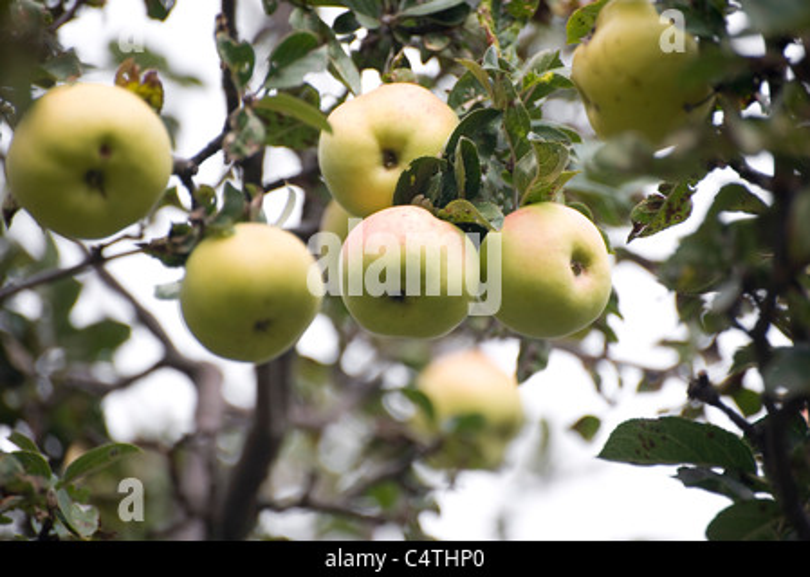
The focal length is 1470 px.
- How far into the scene is the tree branch near column 258, row 448, counting from the camera (centimeters)?
- ~111.3 cm.
- How long do you think the green leaf near column 677, row 444 is (centimeters)?
- ~7.7 cm.
- Please tell me how long the green apple near column 381, row 143 is. (Unit: centimeters)
- ~7.9 cm.
- What depth would a depth sensor at the camera report for the green apple near column 381, row 143 (centimeters)?
- ~83.3 cm.
